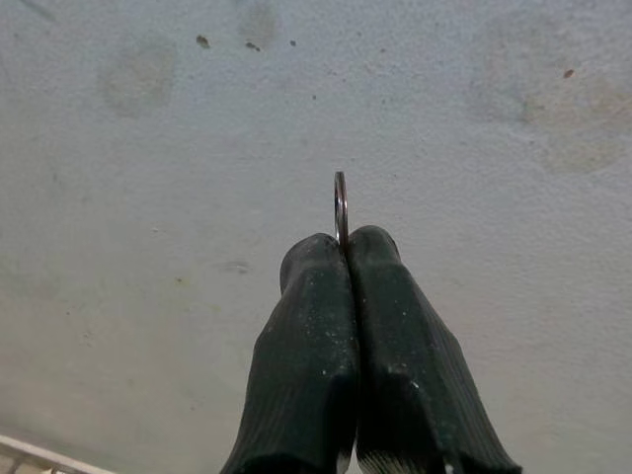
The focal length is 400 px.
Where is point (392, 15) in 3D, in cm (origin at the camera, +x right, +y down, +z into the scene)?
(4.3, -11.8, 22.0)

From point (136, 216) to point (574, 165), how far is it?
0.34 meters

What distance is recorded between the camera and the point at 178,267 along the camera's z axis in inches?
15.26

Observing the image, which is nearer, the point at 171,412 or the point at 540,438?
the point at 540,438

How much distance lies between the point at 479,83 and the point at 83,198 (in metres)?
0.35

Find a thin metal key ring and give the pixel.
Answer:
(339,205)

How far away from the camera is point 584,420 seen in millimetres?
320

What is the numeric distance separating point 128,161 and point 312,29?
19.5 centimetres

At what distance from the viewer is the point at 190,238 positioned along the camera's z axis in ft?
1.19

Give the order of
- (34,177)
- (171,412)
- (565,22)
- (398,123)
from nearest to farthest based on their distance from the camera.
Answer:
(565,22)
(398,123)
(34,177)
(171,412)

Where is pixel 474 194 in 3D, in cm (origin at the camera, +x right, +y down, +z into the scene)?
(10.3, -2.3, 25.6)

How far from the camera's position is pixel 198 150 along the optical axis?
1.010ft

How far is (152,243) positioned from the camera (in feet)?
1.25

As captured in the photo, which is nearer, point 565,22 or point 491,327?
point 565,22

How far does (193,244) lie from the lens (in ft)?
1.20

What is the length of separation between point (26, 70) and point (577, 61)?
0.39 metres

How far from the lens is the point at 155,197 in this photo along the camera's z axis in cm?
34.9

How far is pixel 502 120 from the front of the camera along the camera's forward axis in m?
0.23
